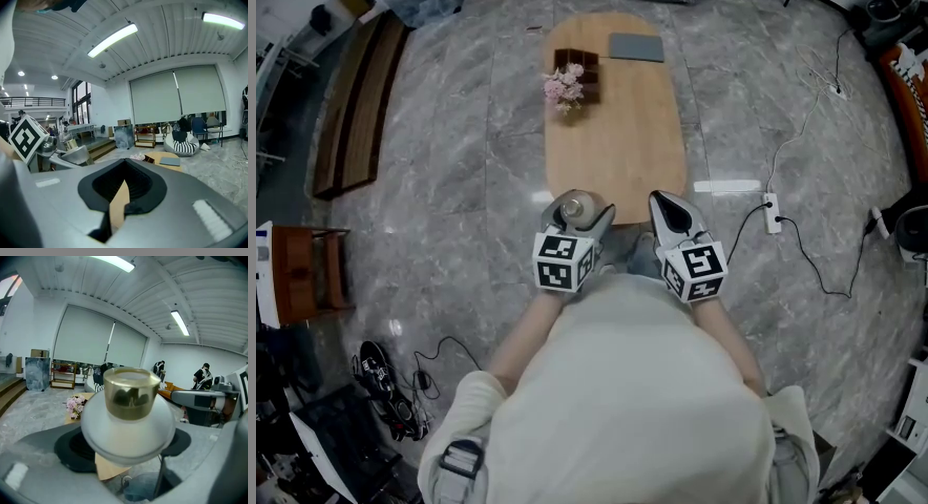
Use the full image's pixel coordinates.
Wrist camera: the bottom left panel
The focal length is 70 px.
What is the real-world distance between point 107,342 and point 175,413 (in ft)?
10.402

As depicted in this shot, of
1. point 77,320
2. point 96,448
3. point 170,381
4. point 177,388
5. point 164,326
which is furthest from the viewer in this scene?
point 170,381

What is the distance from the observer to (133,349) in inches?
114.43

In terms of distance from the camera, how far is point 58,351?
1.645 meters

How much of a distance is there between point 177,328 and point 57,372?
4.126 metres

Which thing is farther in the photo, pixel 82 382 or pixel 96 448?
pixel 82 382

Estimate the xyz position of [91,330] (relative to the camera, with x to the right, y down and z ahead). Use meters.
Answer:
(-1.025, -1.559, 1.952)

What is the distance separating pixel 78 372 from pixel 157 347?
3.568m

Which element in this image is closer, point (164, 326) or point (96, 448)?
point (96, 448)

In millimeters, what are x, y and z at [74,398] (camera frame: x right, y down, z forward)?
(-344, 125, 441)

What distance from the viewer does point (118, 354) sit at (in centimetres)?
267.6

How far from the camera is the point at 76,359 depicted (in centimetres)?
200.7

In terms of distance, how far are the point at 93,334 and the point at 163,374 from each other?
327.3 centimetres

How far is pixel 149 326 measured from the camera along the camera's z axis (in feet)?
8.508

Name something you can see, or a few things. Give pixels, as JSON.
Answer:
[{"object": "gold cap", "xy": [131, 393]}, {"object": "small container", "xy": [129, 422]}]

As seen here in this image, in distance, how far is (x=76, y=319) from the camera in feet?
5.282

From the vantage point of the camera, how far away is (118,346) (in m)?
2.574

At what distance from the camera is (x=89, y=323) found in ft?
6.064
